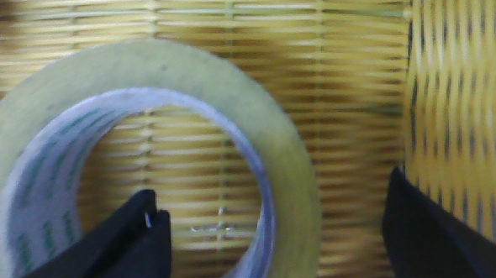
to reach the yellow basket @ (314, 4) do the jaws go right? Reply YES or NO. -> YES.
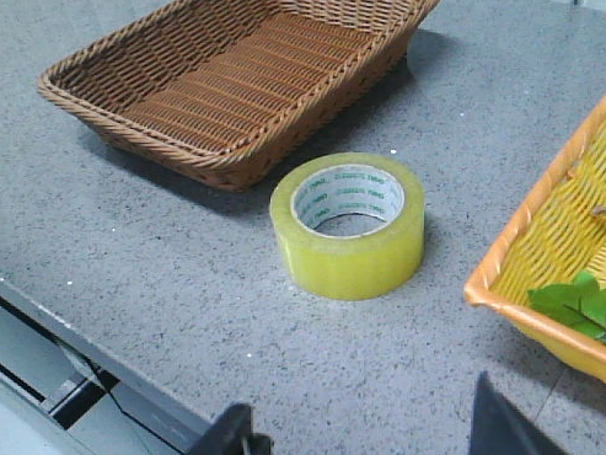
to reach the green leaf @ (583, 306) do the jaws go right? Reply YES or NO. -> YES.
